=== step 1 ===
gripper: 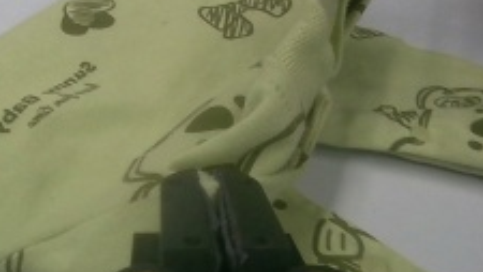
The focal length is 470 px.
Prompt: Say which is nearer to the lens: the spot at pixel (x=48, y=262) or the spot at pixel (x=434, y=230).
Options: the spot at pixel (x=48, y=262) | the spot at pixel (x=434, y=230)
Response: the spot at pixel (x=48, y=262)

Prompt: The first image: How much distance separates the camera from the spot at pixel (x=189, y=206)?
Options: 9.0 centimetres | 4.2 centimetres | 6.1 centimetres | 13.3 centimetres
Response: 9.0 centimetres

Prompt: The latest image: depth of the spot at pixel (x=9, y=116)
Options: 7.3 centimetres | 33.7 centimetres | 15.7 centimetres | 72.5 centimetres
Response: 15.7 centimetres

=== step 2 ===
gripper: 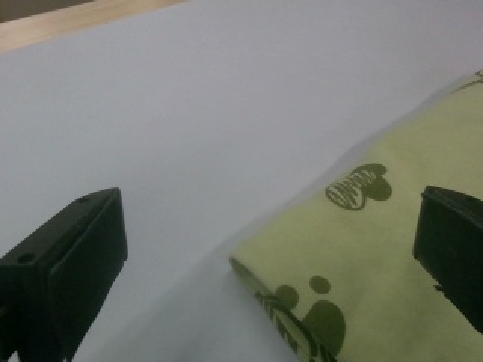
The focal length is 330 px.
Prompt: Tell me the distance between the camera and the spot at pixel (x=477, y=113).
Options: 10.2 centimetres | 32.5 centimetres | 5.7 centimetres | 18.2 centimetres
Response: 18.2 centimetres

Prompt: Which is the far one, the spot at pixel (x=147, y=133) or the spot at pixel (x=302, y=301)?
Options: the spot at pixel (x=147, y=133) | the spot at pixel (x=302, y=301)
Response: the spot at pixel (x=147, y=133)

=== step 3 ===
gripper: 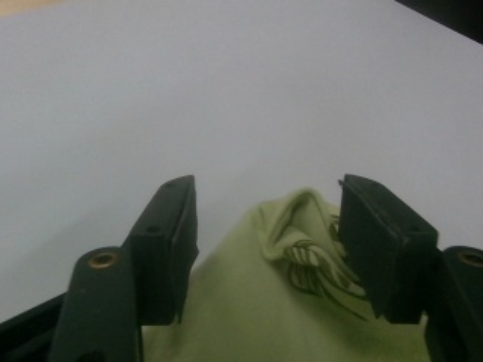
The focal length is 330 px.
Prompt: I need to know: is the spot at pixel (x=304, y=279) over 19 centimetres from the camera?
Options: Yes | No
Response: No

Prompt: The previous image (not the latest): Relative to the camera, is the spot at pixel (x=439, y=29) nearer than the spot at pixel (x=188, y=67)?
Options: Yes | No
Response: No

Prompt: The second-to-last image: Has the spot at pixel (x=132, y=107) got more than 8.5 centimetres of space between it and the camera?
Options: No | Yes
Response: Yes

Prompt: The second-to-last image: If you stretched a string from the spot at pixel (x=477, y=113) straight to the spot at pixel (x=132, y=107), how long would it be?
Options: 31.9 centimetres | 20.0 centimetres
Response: 20.0 centimetres

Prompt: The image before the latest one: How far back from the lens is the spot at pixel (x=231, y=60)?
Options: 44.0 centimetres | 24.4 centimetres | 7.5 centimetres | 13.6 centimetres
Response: 24.4 centimetres

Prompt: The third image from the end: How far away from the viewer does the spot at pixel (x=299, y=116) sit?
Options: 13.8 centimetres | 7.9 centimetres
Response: 13.8 centimetres

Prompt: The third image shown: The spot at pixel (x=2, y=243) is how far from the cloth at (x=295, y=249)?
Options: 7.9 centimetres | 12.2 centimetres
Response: 12.2 centimetres

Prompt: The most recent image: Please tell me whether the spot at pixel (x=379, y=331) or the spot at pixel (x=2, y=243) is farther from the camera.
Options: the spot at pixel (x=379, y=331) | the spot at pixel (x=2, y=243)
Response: the spot at pixel (x=2, y=243)

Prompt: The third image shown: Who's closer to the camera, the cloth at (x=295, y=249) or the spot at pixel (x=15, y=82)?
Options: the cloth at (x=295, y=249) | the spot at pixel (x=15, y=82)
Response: the cloth at (x=295, y=249)

